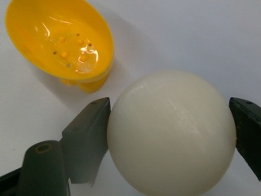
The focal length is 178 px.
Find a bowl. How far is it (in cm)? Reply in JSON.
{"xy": [60, 38], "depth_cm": 19.3}
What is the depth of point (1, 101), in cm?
20.1
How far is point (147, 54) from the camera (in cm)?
21.1
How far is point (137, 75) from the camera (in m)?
0.204
